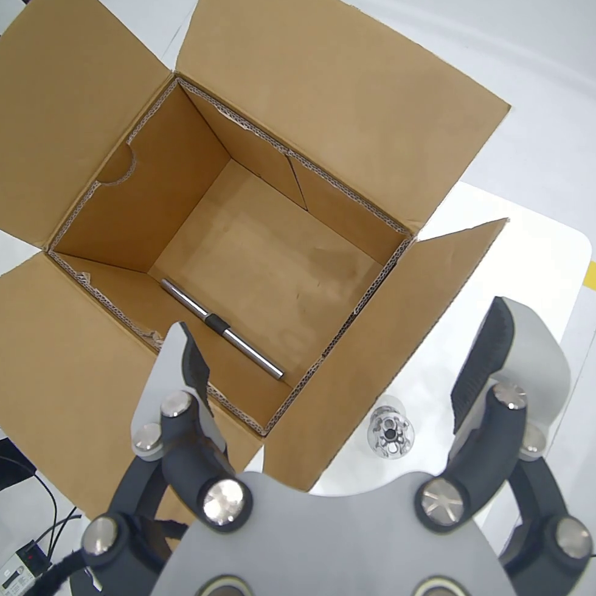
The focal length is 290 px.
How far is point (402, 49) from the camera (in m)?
0.22
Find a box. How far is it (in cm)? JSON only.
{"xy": [190, 187], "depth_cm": 40.5}
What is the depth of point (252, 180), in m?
0.44
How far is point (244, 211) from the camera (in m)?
0.43
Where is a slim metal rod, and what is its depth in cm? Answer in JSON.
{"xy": [217, 323], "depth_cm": 40.7}
